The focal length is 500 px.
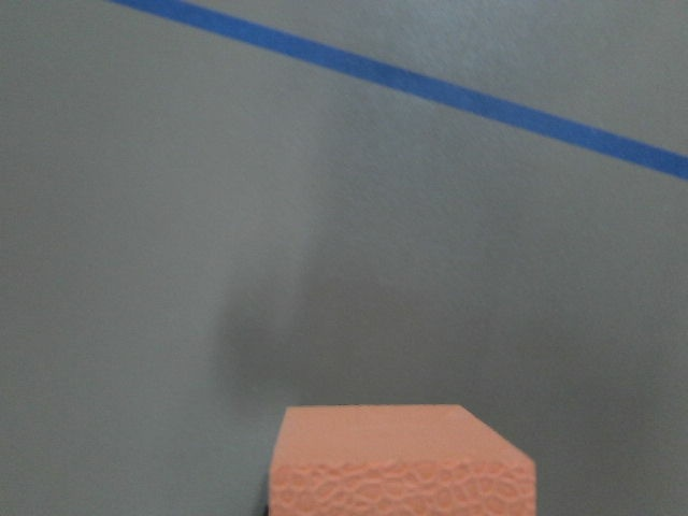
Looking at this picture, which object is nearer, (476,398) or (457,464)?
(457,464)

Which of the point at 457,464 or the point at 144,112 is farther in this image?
the point at 144,112

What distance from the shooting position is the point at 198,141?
0.22 m

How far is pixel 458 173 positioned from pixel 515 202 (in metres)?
0.03

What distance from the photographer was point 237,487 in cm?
20.2

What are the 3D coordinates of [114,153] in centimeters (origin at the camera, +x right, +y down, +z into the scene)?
(-10.0, -4.5, 21.6)

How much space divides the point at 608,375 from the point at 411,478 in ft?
0.45

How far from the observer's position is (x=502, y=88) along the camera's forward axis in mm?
219

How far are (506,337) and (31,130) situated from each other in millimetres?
225

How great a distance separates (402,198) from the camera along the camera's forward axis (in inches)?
8.44

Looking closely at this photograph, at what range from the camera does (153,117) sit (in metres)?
0.22

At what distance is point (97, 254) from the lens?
212 mm

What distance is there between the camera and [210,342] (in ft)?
0.68

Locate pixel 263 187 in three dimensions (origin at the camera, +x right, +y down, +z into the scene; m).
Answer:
(-0.035, -0.030, 0.215)

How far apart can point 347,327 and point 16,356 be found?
13.9 centimetres

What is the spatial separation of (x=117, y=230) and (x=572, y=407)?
206mm

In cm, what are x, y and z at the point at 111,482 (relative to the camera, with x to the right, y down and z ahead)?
(-9.5, 9.2, 20.2)

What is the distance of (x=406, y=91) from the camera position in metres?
0.22

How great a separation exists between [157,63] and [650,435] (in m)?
0.27

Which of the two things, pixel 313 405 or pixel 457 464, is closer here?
pixel 457 464

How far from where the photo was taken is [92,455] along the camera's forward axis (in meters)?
0.20
